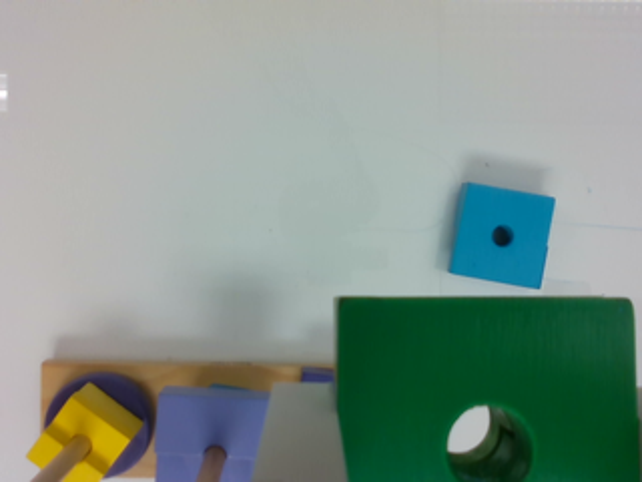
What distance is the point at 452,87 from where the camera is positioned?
0.49 m

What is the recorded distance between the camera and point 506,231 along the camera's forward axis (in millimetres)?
481

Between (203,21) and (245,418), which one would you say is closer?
(245,418)

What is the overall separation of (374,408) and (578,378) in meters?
0.04

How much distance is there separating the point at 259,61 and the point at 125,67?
0.10 m

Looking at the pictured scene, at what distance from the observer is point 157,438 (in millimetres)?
398

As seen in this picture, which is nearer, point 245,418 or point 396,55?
point 245,418

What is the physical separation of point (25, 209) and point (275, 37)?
0.24m

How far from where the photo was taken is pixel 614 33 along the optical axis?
1.625 ft

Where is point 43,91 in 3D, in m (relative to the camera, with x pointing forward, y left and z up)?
(0.481, 0.216, 0.115)

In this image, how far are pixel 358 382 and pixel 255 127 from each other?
0.40 metres

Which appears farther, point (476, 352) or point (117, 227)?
point (117, 227)

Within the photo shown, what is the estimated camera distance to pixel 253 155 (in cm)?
48.8

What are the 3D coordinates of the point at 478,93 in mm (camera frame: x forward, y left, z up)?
(493, -125, 117)

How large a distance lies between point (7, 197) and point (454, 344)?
1.514 ft

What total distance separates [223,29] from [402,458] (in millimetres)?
438

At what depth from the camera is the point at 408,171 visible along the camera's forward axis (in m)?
0.49

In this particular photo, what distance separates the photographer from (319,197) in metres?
0.49

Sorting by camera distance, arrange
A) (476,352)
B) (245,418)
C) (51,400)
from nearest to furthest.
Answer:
(476,352) → (245,418) → (51,400)

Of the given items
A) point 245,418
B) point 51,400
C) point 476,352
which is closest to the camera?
point 476,352

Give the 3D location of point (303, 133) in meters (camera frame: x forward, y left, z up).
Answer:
(0.489, 0.015, 0.085)

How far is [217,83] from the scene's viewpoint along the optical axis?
485mm

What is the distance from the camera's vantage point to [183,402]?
0.40 m
